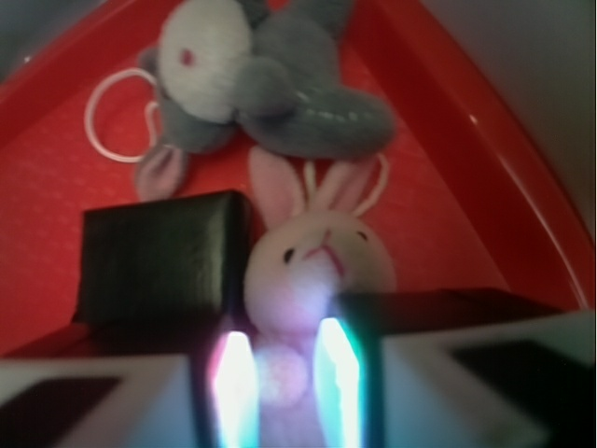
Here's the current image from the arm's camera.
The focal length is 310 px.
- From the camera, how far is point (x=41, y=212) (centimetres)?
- 11 centimetres.
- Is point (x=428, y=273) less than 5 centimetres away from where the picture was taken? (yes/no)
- No.
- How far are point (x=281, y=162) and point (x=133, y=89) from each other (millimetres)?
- 70 millimetres.
